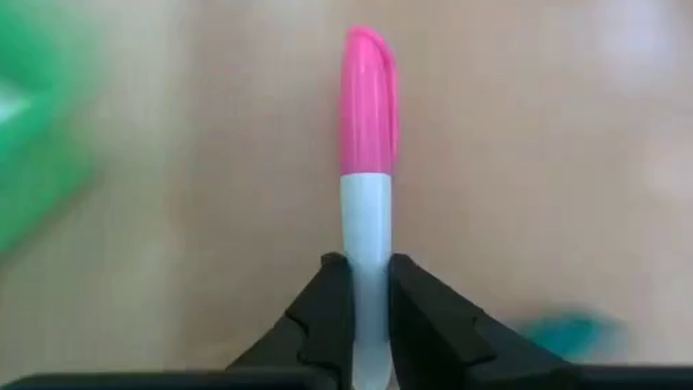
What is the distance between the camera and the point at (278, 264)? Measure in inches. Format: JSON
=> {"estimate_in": 4.5}
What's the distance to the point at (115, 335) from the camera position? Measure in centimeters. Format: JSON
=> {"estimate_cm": 10.2}
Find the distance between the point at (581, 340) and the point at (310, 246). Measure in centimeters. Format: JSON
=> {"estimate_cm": 7.9}
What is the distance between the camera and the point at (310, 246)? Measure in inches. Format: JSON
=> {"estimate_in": 4.6}
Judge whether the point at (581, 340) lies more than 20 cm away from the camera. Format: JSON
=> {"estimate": false}
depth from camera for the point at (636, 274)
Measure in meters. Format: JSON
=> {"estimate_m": 0.135}
